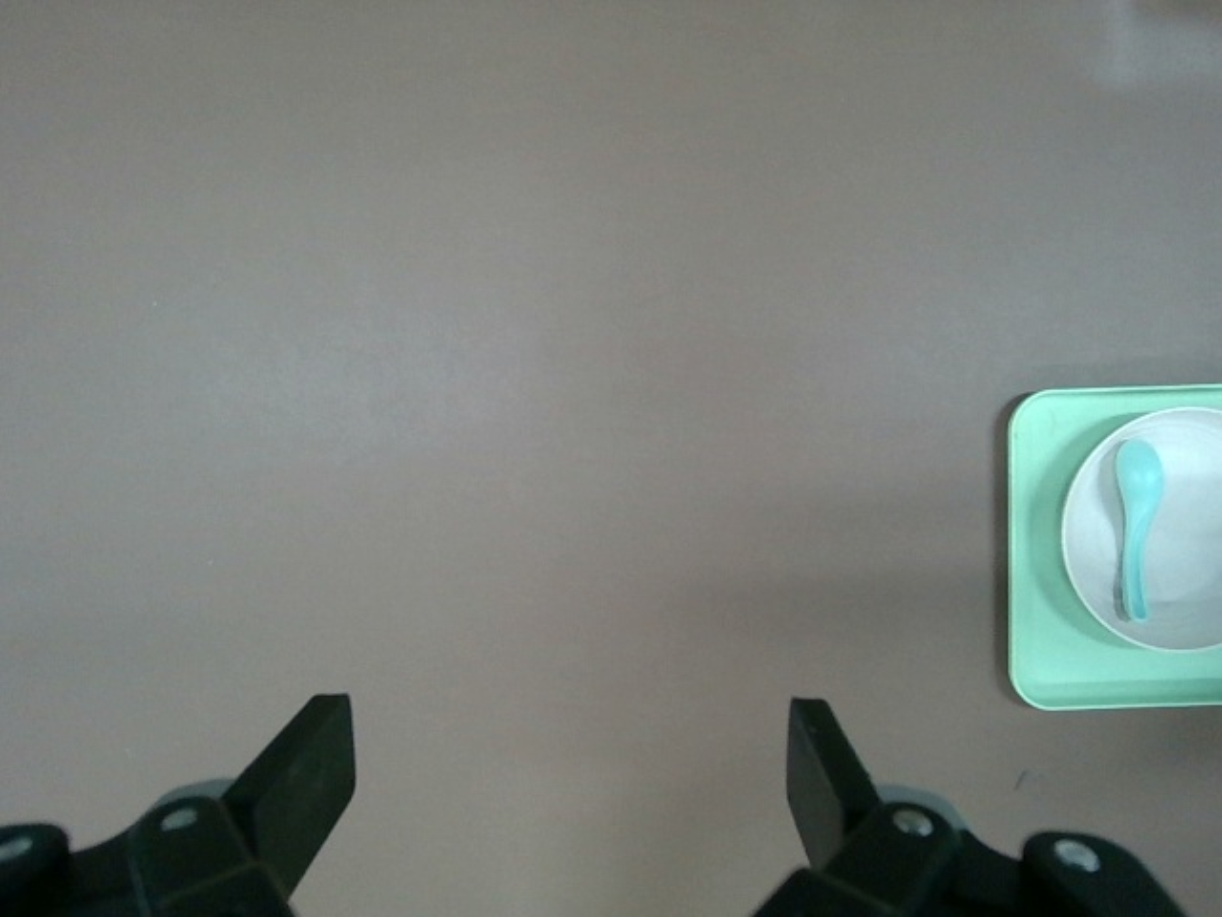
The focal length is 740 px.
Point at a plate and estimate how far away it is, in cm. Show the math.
Location: (1182, 595)
Opposite edges: (1140, 417), (1140, 646)
Size in pixels = 646 - 417 = 229 px
Actual size: about 18.7 cm
Distance from the camera = focal length * actual size / size in pixels = 740 * 18.7 / 229 = 60.4 cm
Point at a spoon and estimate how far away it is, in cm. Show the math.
Location: (1137, 516)
Opposite edges: (1139, 438), (1139, 621)
Size in pixels = 621 - 438 = 183 px
Actual size: about 15.0 cm
Distance from the camera = focal length * actual size / size in pixels = 740 * 15.0 / 183 = 60.7 cm
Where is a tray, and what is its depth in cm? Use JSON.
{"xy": [1032, 574], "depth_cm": 61.0}
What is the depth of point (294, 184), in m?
0.597
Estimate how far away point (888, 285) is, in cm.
60.4
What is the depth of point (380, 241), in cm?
59.9
